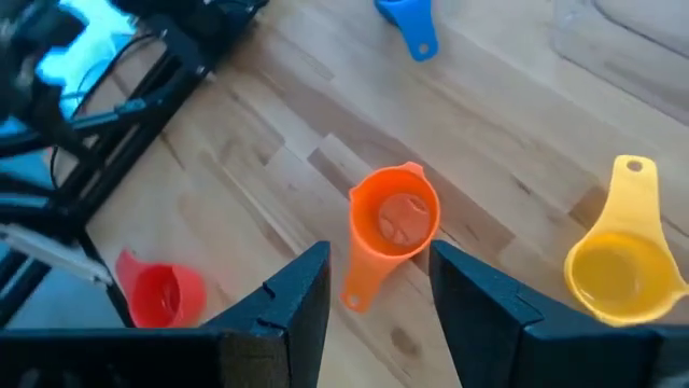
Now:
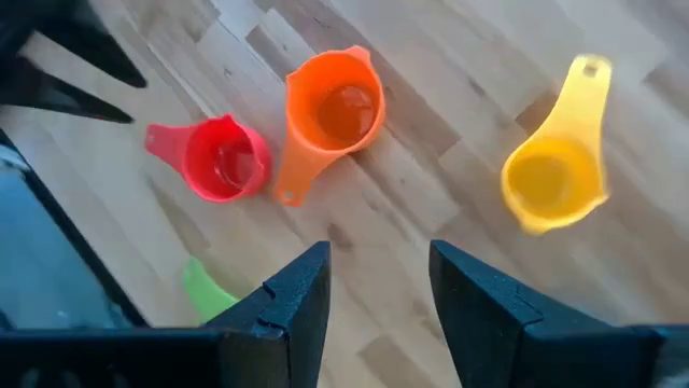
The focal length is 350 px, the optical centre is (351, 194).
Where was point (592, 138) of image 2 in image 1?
[654, 228]
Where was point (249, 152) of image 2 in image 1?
hidden
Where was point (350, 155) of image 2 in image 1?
[412, 260]
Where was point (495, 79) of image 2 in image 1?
[541, 179]
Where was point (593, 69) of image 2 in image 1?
[637, 164]
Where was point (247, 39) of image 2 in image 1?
[308, 159]
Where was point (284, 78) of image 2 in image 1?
[346, 191]
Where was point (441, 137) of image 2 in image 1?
[497, 236]
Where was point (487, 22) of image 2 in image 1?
[524, 131]
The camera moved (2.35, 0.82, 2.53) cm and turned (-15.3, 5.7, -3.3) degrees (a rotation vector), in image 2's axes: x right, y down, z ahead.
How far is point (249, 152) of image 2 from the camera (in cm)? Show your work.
In image 1: hidden, so can't triangulate
Depth ≈ 37.0 cm
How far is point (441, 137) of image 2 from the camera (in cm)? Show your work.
In image 1: (497, 236)
Lens distortion: small
Corrected for the turn = (497, 236) rotated by (15.3, -5.7, 3.3) degrees = (458, 149)
Parallax in x = 458 − 441 = 17 px
Pixels from centre = 458 − 351 = 107 px
Depth = (focal length × move right − pixels from centre × move ahead) / parallax = (350 × 2.35 − 107 × 2.53) / 17 = (822.5 − 270.71) / 17 = 551.79 / 17 = 32.5 cm
